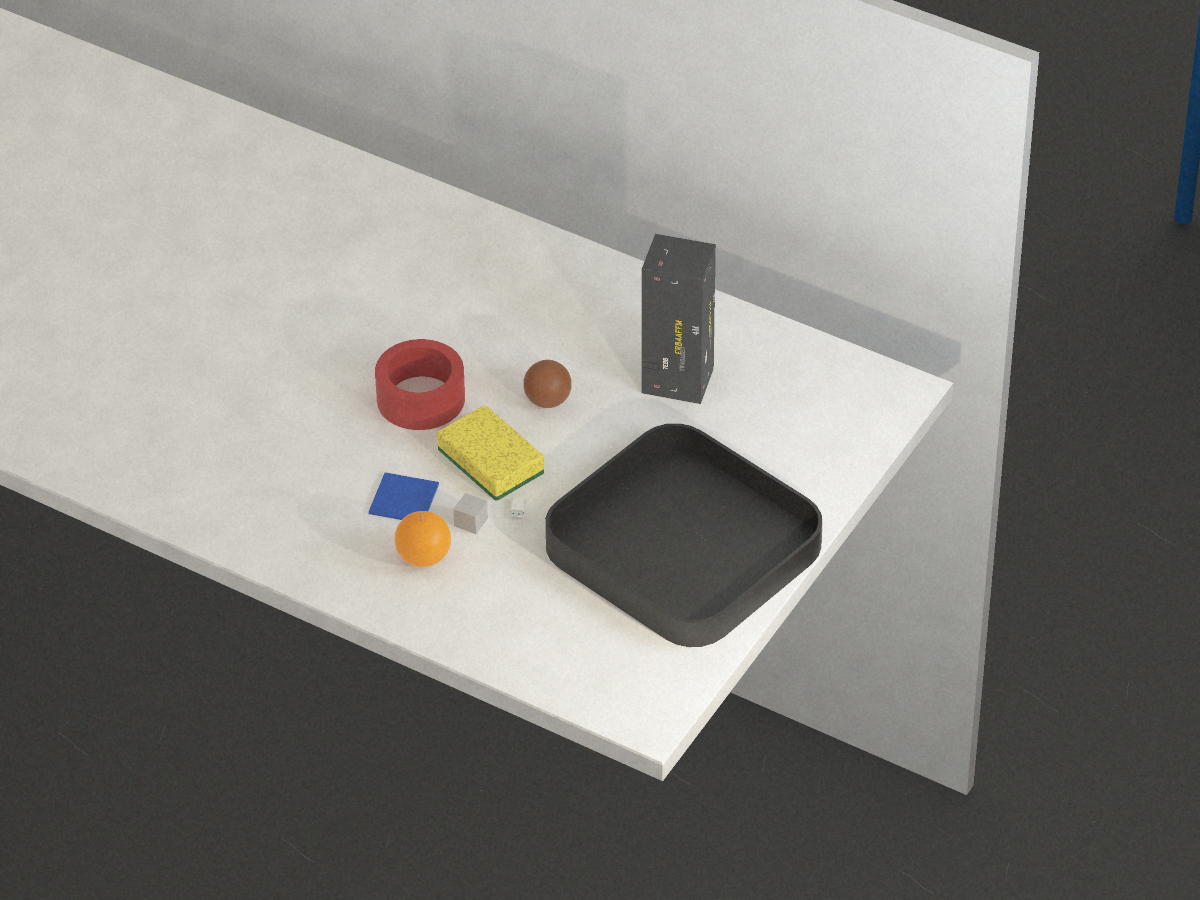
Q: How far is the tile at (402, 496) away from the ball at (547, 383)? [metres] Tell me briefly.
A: approx 0.22 m
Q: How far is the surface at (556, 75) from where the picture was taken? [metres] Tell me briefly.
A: About 4.94 m from the camera.
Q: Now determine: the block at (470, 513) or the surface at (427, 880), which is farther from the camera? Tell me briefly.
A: The surface at (427, 880), I'd say.
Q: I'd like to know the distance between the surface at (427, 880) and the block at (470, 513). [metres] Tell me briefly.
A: About 0.93 m apart.
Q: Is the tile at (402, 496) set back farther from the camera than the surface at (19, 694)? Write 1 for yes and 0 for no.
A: 0
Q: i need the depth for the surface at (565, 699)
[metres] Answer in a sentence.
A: That's 4.37 m.
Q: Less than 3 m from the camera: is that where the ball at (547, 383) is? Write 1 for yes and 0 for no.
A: 0
